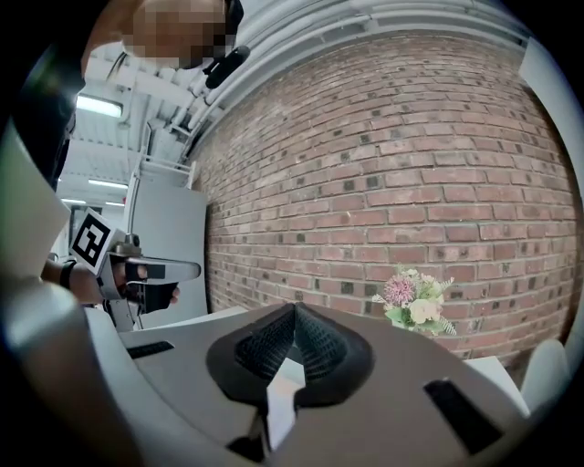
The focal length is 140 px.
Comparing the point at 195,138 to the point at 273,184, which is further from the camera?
the point at 195,138

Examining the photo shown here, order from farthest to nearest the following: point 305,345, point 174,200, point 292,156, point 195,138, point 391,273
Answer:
point 195,138 > point 174,200 > point 292,156 > point 391,273 > point 305,345

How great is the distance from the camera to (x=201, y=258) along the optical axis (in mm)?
937

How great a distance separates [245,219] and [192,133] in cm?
177.7

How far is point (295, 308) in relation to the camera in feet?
0.331

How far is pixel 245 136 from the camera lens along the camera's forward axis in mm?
877

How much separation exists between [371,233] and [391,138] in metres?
0.360

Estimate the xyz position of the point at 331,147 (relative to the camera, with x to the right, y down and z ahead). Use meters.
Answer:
(0.159, -0.361, 0.506)

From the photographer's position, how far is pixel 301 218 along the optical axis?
22.25 inches

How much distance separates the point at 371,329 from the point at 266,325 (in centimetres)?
5.9

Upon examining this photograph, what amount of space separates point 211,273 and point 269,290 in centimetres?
67.8

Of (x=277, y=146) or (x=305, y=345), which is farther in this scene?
(x=277, y=146)

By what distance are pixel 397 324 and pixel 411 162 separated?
1.581ft

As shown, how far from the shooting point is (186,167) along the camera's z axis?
1.285 metres

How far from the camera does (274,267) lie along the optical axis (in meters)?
0.634

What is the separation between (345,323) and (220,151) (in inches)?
59.32

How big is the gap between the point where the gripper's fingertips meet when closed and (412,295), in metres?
0.268

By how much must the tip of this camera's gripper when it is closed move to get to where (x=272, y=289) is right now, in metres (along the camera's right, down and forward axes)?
(-0.094, 0.214, 0.528)

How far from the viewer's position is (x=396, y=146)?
14.51 inches

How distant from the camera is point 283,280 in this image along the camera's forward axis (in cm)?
60.0

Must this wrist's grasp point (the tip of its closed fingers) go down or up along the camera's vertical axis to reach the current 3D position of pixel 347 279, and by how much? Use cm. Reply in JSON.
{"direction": "down", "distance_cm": 10.5}

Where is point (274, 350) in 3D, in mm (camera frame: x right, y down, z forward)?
(-13, 77, 75)

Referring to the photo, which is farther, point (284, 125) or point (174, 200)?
point (174, 200)

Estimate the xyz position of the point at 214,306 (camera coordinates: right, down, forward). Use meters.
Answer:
(-0.656, 0.609, 0.986)

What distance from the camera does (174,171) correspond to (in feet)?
4.124

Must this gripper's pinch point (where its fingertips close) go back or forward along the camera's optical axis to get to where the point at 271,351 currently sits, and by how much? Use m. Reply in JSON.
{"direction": "back", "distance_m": 0.034}

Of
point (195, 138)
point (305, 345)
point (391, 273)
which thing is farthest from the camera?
point (195, 138)
